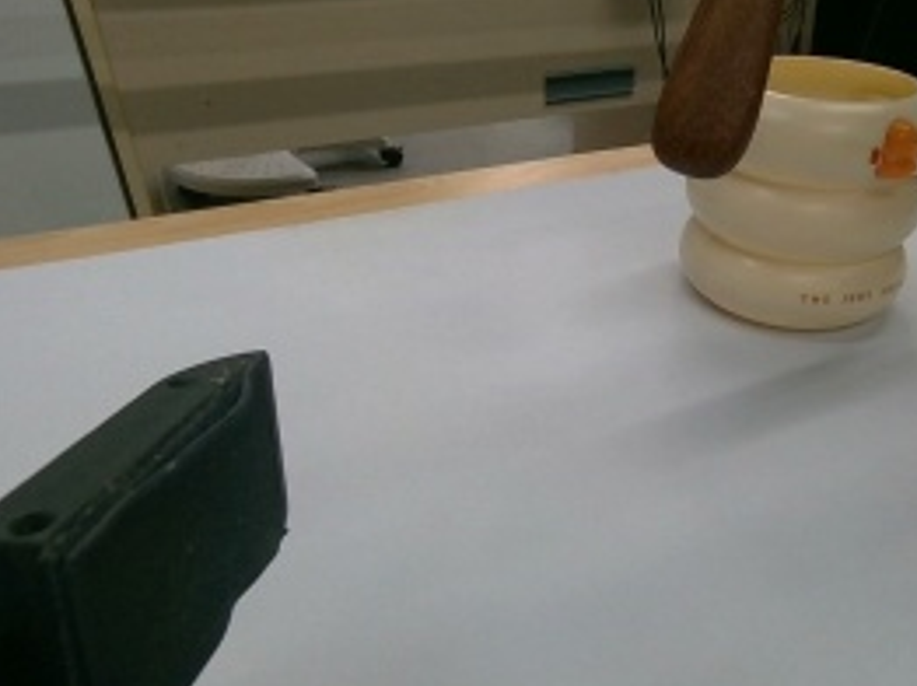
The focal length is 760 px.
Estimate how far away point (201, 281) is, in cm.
36.5
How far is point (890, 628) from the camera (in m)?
0.20
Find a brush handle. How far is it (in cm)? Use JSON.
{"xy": [722, 43], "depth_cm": 21.8}
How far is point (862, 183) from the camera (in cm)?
28.9
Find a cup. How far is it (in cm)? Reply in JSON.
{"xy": [813, 201], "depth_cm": 29.9}
